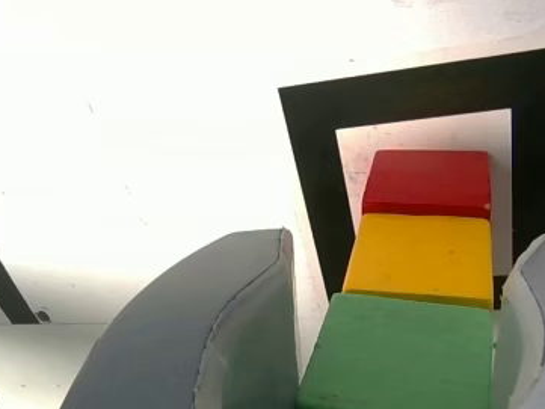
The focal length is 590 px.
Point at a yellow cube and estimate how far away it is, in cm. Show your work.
Location: (406, 257)
Endpoints: (353, 248), (491, 264)
Apparent size = √((491 − 353)² + (264 − 248)²) = 139 px
True size ≈ 3.9 cm
Distance = focal length × true size ÷ apparent size = 590 × 3.9 ÷ 139 = 16.6 cm
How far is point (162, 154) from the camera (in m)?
0.24
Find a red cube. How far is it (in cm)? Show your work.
Location: (409, 181)
Endpoints: (367, 179), (489, 185)
Apparent size = √((489 − 367)² + (185 − 179)²) = 122 px
True size ≈ 3.9 cm
Distance = focal length × true size ÷ apparent size = 590 × 3.9 ÷ 122 = 18.9 cm
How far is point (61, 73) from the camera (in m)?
0.23
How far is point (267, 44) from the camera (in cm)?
20.4
